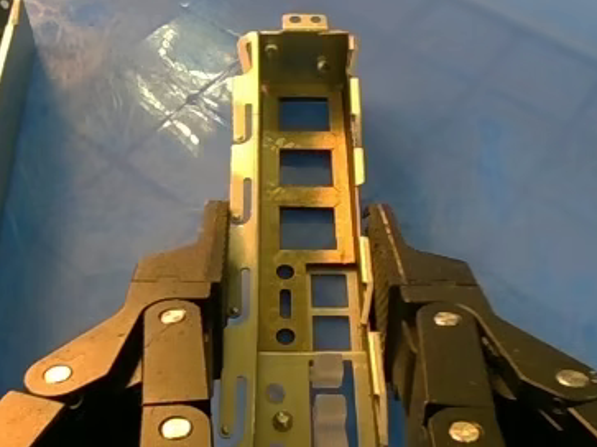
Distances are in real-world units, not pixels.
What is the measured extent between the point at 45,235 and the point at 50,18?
86mm

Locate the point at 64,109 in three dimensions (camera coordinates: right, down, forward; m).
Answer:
(-0.069, -0.034, 0.208)

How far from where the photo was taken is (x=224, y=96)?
215mm

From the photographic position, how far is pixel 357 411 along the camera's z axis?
0.140 meters

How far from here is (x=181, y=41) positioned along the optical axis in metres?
0.227

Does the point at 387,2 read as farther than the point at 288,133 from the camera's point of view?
Yes

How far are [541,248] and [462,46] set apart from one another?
7.6 centimetres

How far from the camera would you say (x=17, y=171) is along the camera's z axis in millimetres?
193

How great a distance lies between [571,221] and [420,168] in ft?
0.141

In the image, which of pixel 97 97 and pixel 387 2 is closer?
pixel 97 97

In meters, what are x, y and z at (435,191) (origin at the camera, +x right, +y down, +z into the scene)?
(0.037, -0.009, 0.200)

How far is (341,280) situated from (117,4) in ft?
0.439

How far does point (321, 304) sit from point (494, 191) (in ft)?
0.241

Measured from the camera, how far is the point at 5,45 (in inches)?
7.47

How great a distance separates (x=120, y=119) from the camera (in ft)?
0.683

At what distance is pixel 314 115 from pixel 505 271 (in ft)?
0.213

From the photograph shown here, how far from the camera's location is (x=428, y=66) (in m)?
0.227

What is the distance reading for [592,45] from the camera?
23.2 centimetres

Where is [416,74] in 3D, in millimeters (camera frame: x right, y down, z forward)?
(36, -46, 225)

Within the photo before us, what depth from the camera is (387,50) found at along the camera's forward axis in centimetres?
23.0
